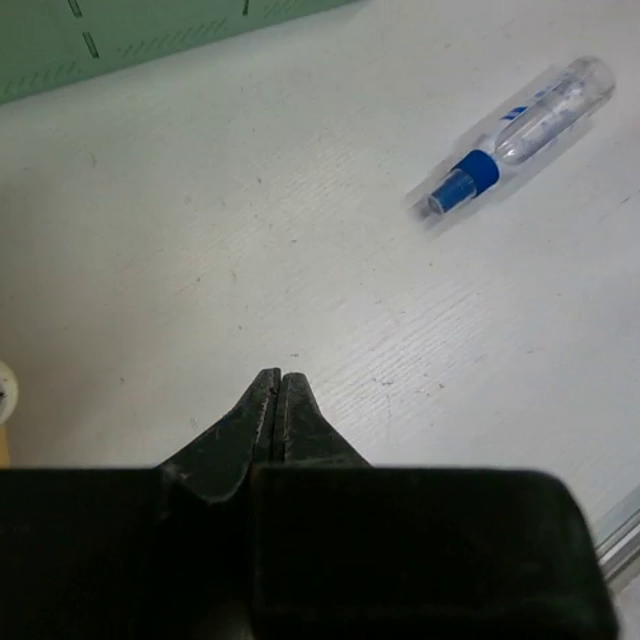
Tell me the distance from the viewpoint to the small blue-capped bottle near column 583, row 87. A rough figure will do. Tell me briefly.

Its depth is about 31 centimeters.

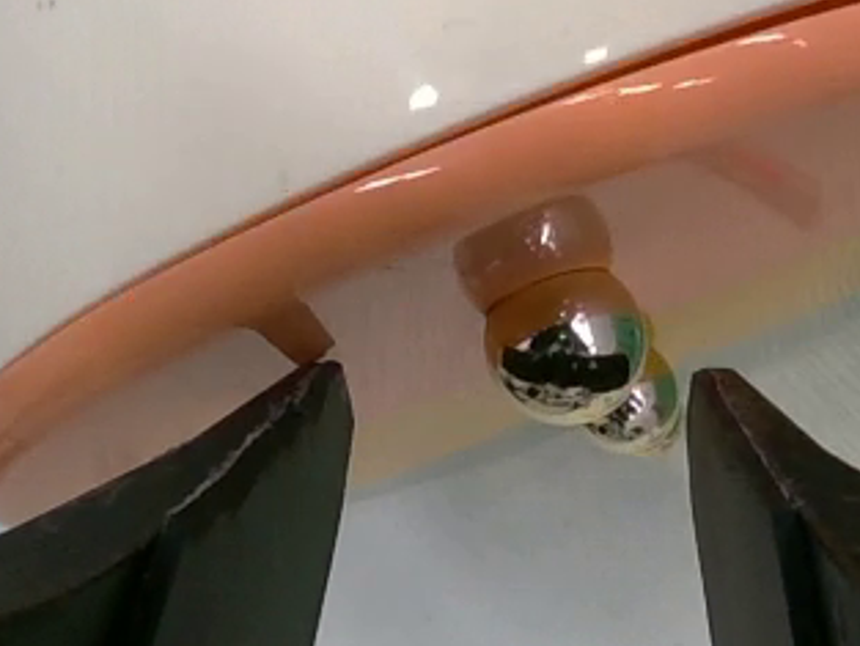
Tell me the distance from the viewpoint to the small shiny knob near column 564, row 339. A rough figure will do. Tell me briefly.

Its depth is about 14 centimeters.

